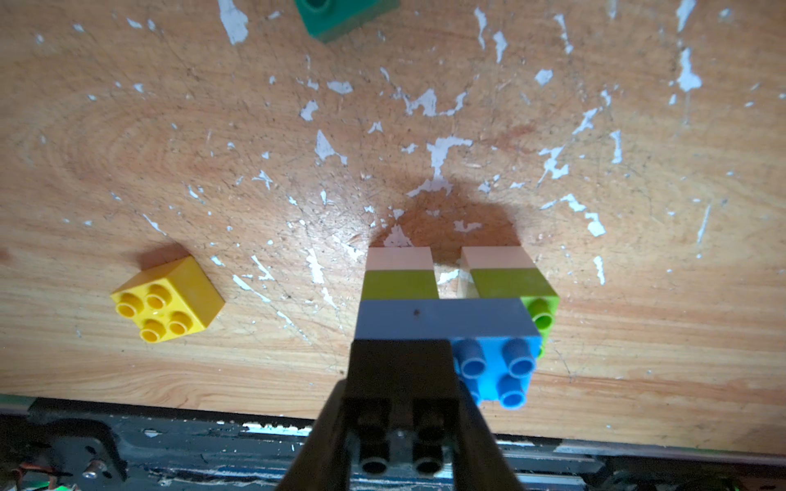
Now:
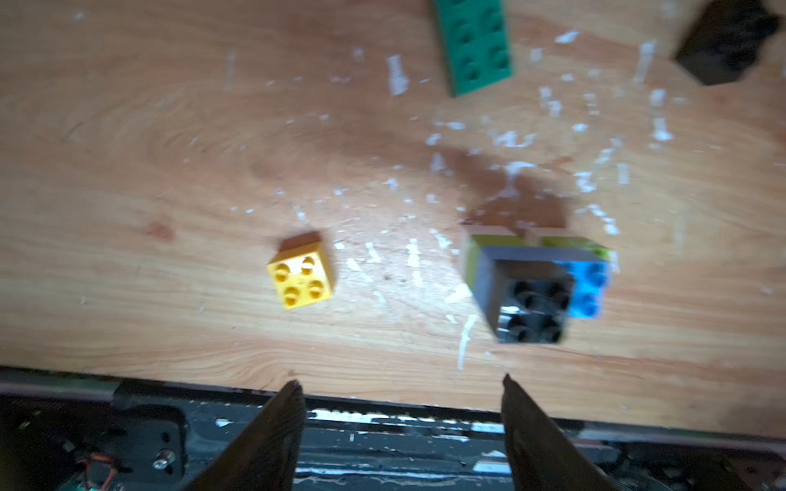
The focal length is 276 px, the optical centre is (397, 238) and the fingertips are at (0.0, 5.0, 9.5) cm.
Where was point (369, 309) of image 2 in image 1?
[276, 330]
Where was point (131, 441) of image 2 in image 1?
[60, 452]
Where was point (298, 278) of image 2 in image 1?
[152, 310]
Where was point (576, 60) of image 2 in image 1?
out of view
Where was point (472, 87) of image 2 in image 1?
[328, 21]
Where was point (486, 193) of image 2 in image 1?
[402, 186]
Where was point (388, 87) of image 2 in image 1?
[220, 31]
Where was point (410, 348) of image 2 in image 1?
[336, 370]
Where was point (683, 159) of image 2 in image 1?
[722, 118]
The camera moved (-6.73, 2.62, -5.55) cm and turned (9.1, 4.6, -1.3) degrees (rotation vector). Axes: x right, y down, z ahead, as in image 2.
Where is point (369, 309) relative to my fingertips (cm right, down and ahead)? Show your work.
Same point in image 1: (276, 330)
Lens distortion: small
Without the rotation = (276, 330) rotated by (-9.1, -4.6, 1.3) degrees = (236, 384)
Parallax in x = 236 - 369 = -133 px
Pixels from centre = 236 - 397 = -161 px
Depth = (focal length * move right - pixels from centre * move ahead) / parallax = (276 * (-6.73) - (-161) * (-5.55)) / (-133) = (-1857.48 - 893.55) / (-133) = -2751.03 / (-133) = 20.7 cm
Right of the camera ≈ -2.1 cm
Down from the camera ≈ 5.0 cm
From the fingertips = (right, down, depth) - fingertips = (-2.1, 5.0, 20.7) - (0.0, 5.0, 9.5) = (-2.1, 0.0, 11.2) cm
Between the fingers? no
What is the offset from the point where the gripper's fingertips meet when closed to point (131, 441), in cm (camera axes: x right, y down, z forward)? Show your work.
Same point in image 1: (60, 452)
Lens distortion: small
Without the rotation = (60, 452) rotated by (-9.1, -4.6, 1.3) degrees = (-76, 558)
Parallax in x = -76 - 131 = -207 px
Pixels from centre = -76 - 397 = -473 px
Depth = (focal length * move right - pixels from centre * move ahead) / parallax = (276 * (-6.73) - (-473) * (-5.55)) / (-207) = (-1857.48 - 2625.15) / (-207) = -4482.63 / (-207) = 21.7 cm
Right of the camera ≈ -21.1 cm
Down from the camera ≈ 15.0 cm
From the fingertips = (right, down, depth) - fingertips = (-21.1, 15.0, 21.7) - (0.0, 5.0, 9.5) = (-21.1, 10.0, 12.2) cm
Between the fingers? no
